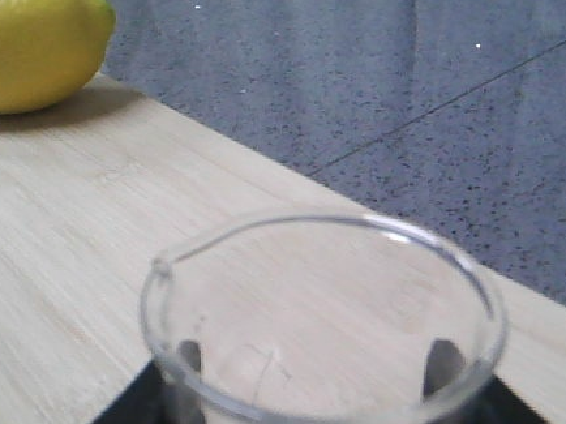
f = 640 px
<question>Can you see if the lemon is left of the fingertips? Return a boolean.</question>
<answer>True</answer>
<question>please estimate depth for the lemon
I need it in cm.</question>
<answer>From where the picture was taken, the lemon is about 25.0 cm away.</answer>
